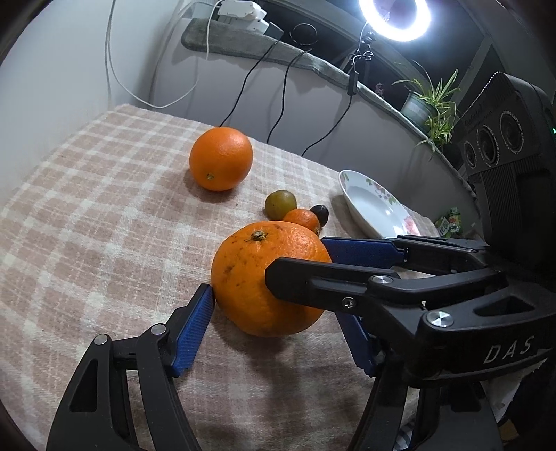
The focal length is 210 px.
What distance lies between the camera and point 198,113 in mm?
458

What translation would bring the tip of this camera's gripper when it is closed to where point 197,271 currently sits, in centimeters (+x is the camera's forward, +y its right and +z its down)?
(1.7, -5.6, -0.5)

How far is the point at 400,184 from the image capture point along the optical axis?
0.656 meters

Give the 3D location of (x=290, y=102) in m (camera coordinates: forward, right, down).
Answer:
(0.459, 0.041, -0.318)

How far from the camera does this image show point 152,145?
0.223 meters

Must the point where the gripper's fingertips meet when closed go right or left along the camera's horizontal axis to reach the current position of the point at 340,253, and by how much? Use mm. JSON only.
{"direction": "right", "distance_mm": 45}

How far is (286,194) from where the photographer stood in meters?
0.218

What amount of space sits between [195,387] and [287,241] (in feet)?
0.331

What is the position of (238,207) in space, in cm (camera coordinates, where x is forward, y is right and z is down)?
(21.6, -3.6, -2.4)

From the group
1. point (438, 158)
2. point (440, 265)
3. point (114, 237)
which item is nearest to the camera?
point (440, 265)

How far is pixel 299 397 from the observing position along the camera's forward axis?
0.110m

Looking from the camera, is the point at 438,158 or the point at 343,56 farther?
the point at 438,158

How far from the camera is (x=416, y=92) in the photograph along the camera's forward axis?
48.5cm

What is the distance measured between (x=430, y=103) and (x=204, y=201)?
2.430 ft

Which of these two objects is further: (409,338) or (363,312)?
(363,312)

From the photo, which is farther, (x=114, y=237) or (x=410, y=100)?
(x=410, y=100)

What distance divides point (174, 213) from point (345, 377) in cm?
19.9

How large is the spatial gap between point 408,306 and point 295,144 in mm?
561

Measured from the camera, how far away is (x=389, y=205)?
358 millimetres

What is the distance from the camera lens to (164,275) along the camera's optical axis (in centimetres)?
13.3

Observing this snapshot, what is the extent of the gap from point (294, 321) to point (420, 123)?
0.757 meters

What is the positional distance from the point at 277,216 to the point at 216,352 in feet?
0.468

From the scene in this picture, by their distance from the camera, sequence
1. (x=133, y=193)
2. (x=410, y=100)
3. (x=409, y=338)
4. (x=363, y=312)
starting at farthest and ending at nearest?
(x=410, y=100)
(x=133, y=193)
(x=363, y=312)
(x=409, y=338)

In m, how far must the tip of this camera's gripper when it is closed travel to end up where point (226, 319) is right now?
0.040

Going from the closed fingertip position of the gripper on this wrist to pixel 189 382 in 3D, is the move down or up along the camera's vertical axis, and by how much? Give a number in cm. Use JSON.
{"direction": "down", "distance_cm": 5.2}

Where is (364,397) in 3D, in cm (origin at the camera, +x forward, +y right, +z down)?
(12.1, 7.3, 13.5)

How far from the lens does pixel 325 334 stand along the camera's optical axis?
0.505 ft
